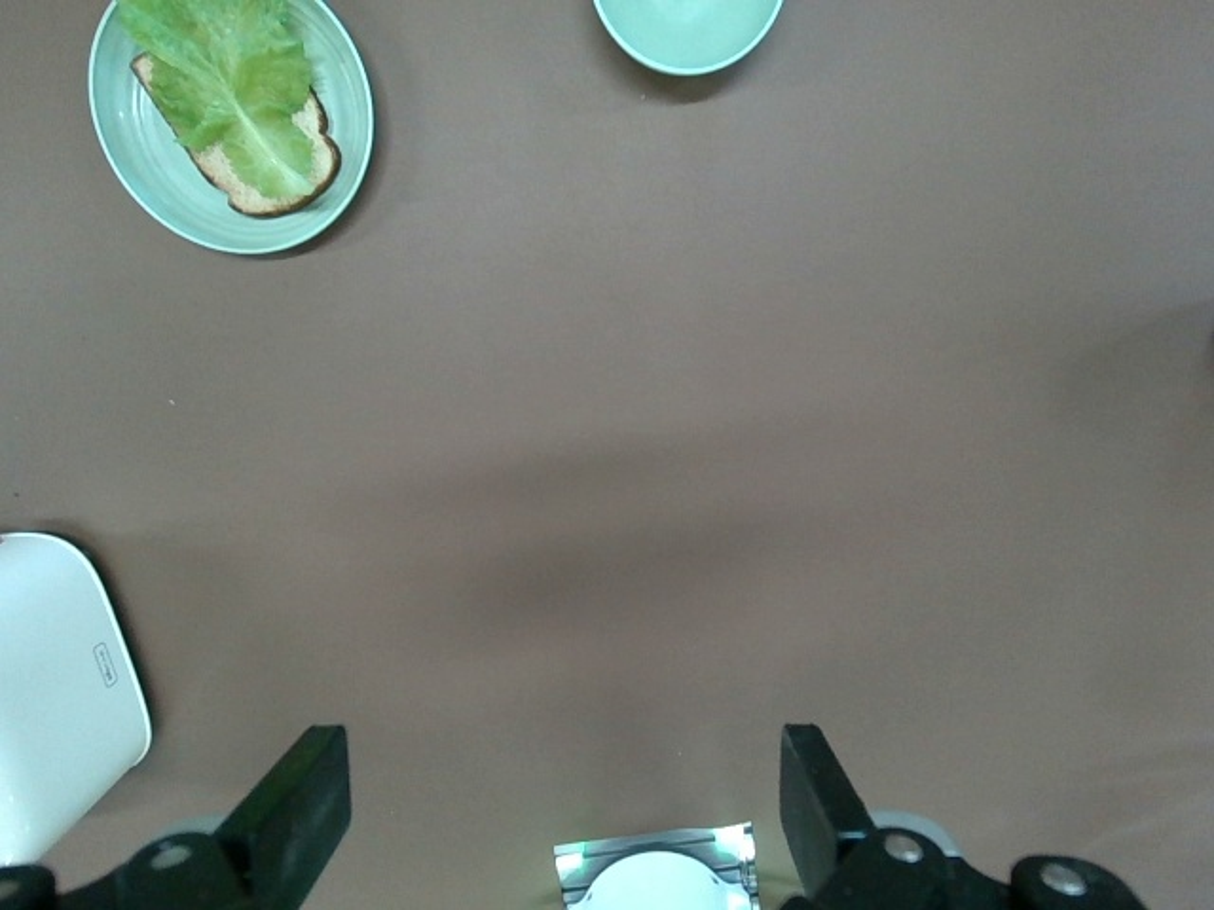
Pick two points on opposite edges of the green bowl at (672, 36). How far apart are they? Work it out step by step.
Real size: about 10.0 cm
Edges: (615, 37), (761, 37)
Apparent size = 761 - 615 = 146 px
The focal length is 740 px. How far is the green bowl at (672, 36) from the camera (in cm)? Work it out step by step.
Depth = focal length * real size / apparent size = 740 * 10.0 / 146 = 50.7 cm
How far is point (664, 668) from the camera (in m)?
0.668
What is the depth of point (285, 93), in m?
0.522
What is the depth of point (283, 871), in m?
0.122
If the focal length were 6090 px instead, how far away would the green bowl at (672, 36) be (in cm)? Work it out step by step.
Depth = focal length * real size / apparent size = 6090 * 10.0 / 146 = 417.1 cm
